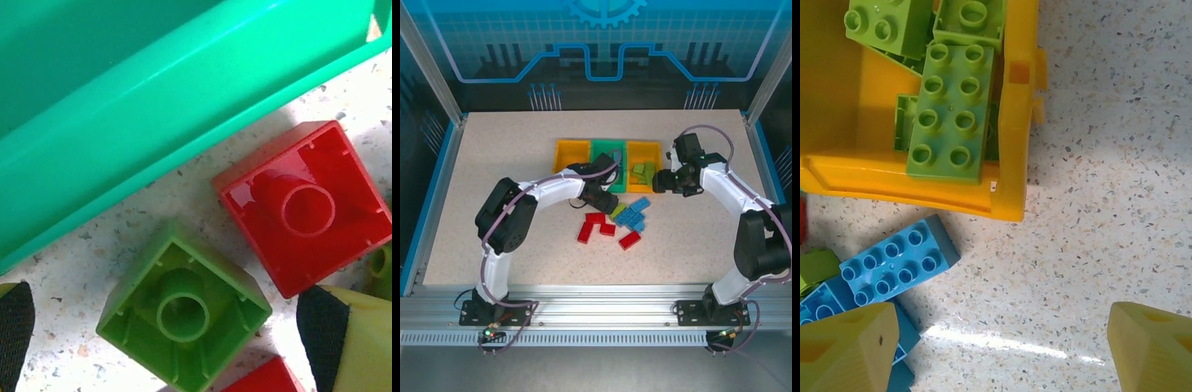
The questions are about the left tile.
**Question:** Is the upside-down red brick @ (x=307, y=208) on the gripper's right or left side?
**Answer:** right

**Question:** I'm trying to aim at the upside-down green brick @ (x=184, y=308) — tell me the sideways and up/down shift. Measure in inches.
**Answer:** right by 0.2 inches and down by 0.3 inches

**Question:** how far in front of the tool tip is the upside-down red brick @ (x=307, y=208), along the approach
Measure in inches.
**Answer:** about 0.3 inches

